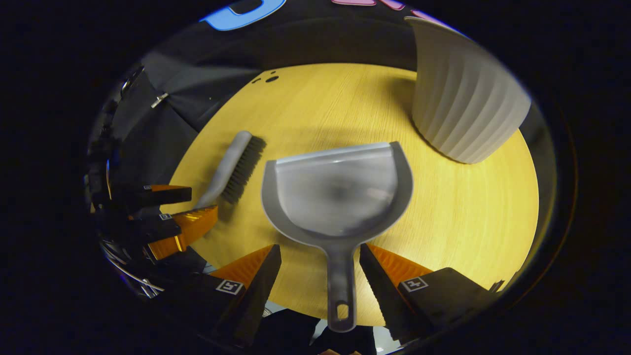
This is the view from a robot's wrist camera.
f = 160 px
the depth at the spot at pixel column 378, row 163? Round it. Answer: 0.19 metres
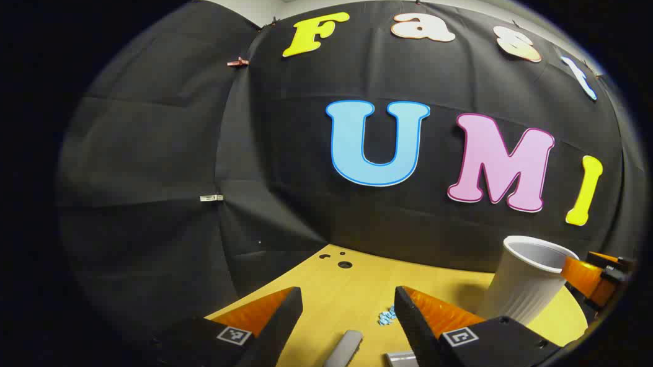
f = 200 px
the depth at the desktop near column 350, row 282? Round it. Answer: 0.51 metres
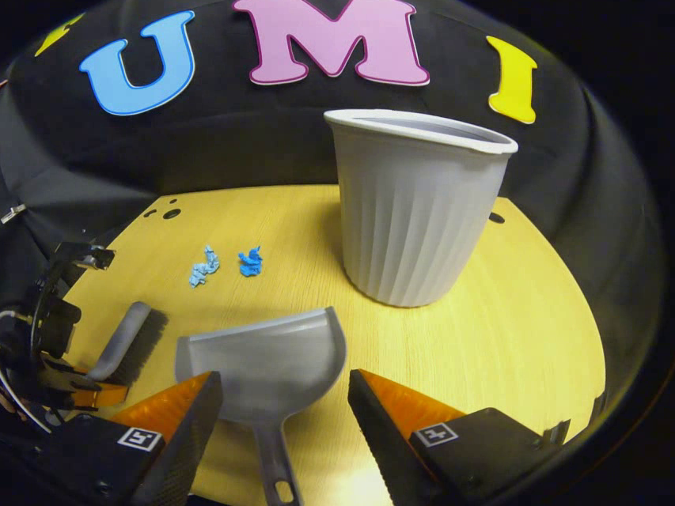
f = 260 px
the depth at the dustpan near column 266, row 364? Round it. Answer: 0.24 metres
